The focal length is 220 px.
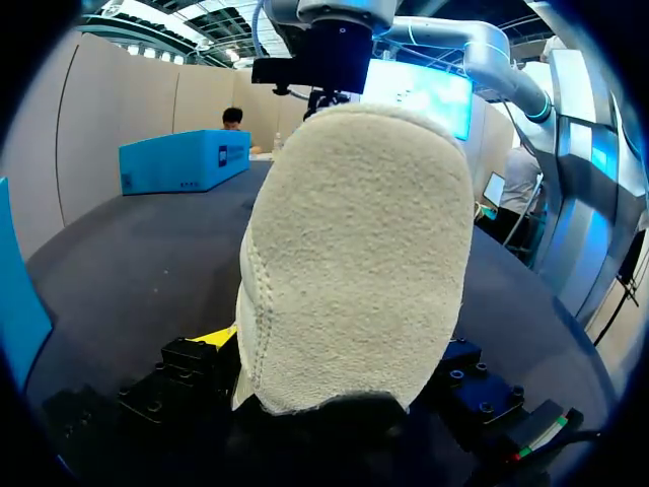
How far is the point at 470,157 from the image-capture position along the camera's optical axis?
190.4cm

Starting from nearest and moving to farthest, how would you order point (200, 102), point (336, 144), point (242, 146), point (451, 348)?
1. point (336, 144)
2. point (451, 348)
3. point (242, 146)
4. point (200, 102)

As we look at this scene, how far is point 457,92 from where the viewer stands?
4.147 feet

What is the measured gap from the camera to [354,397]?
0.048m

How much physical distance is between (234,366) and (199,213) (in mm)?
295

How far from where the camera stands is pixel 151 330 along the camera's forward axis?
10.8 cm

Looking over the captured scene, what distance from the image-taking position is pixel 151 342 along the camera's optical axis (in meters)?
0.099

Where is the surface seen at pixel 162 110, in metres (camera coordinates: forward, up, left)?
(1.462, 1.498, 1.732)

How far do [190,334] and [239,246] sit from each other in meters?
0.127

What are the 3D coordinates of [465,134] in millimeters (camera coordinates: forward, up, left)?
(1416, 1029, -1296)

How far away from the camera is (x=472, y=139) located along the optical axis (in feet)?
5.869

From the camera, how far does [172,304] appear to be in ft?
0.440

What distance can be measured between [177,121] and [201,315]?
262.2 cm

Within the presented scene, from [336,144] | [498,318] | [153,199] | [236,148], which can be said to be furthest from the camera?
[236,148]

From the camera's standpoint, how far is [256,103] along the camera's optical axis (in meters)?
2.037

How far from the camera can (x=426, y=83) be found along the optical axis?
52.53 inches

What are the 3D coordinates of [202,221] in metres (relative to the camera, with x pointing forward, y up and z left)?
(0.274, 0.038, 0.174)

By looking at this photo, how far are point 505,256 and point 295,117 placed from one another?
2.408 m

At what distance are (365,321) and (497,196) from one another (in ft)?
9.379

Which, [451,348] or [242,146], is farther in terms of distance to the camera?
[242,146]

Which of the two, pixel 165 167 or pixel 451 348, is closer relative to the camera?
pixel 451 348

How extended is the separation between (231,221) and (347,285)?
27.7 centimetres

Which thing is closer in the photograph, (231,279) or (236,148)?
(231,279)
